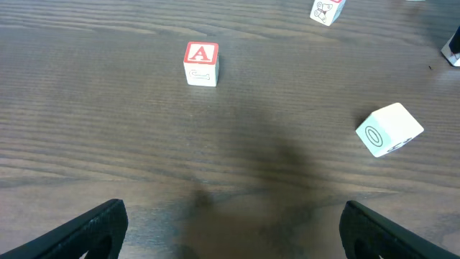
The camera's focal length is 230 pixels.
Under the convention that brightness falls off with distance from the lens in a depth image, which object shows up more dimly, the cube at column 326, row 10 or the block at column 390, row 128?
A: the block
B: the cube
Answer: B
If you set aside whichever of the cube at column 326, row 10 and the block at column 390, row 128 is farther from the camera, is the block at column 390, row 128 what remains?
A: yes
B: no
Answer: A
